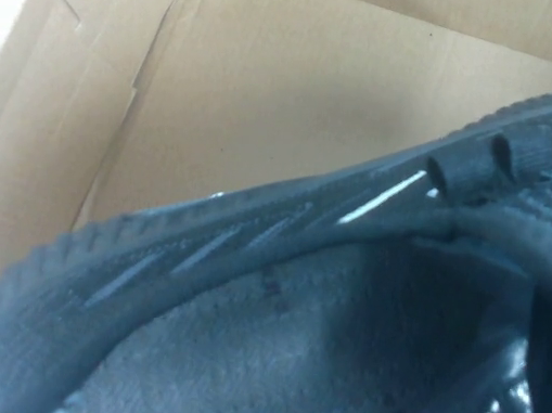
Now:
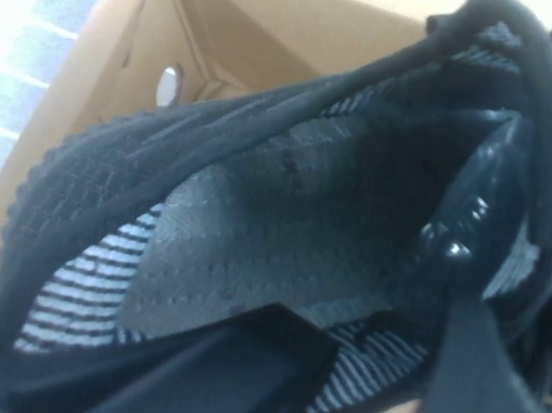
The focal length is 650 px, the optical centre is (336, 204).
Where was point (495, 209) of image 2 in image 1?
moved
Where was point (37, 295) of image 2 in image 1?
out of view
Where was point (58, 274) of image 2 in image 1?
out of view
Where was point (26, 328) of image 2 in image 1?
out of view
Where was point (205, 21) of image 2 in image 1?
out of view
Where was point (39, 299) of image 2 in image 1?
out of view
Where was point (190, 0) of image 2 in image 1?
out of view
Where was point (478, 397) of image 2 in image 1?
on the gripper
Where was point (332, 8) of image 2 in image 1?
out of view
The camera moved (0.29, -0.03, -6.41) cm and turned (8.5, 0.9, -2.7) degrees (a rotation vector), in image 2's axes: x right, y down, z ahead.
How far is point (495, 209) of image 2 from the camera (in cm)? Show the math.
In image 1: it moved, so can't triangulate
Estimated depth: about 11.8 cm
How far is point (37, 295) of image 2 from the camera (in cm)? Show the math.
In image 1: out of view, so can't triangulate
Estimated depth: about 11.0 cm
